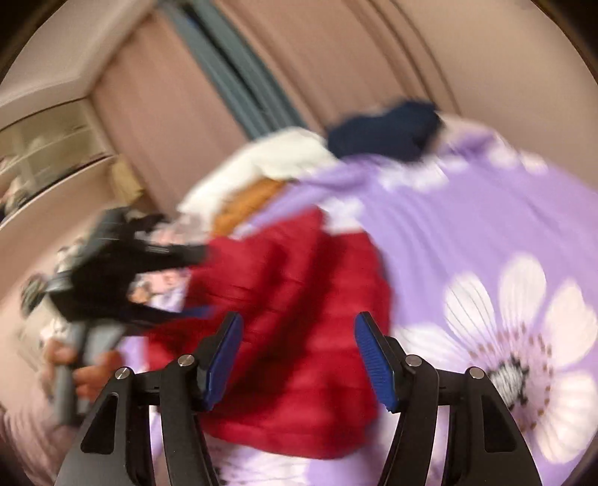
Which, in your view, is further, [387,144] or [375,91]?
[375,91]

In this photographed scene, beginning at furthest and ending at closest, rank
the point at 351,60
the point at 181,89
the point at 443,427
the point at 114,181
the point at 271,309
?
the point at 114,181, the point at 181,89, the point at 351,60, the point at 271,309, the point at 443,427

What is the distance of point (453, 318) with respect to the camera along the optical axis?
0.18m

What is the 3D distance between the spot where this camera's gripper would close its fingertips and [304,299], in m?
0.10

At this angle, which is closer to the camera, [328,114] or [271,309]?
[271,309]

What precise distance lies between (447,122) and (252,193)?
618 millimetres

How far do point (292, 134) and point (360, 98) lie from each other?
70.5 centimetres

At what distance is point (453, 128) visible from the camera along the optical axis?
0.42 m

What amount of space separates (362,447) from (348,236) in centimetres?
23.6

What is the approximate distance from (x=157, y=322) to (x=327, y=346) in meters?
0.17

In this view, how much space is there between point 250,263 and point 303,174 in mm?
449

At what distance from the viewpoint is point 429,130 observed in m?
0.43

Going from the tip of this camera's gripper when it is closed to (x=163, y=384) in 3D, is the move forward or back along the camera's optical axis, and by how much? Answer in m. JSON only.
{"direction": "back", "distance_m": 0.073}

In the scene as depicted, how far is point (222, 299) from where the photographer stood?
0.705ft

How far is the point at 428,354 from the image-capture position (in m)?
0.17

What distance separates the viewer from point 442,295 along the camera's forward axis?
0.21 metres

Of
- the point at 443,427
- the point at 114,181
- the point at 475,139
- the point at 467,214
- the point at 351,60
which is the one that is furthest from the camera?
the point at 114,181

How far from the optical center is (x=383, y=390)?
6.8cm

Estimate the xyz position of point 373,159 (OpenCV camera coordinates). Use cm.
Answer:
(18.3, -23.3, 50.7)

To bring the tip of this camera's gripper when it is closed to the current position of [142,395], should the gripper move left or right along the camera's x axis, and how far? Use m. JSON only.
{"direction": "left", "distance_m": 0.055}

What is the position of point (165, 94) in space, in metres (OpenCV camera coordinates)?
(-0.939, -1.139, 1.124)

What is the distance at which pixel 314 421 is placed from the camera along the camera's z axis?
134 millimetres

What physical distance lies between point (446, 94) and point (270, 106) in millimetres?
1113

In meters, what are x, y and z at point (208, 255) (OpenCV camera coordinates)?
(-0.070, 0.000, 0.172)

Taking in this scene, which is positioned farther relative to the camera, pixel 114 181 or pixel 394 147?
pixel 114 181

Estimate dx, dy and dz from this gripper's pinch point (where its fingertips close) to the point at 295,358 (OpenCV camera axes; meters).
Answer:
(-0.003, 0.056, 0.065)

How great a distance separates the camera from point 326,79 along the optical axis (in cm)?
104.3
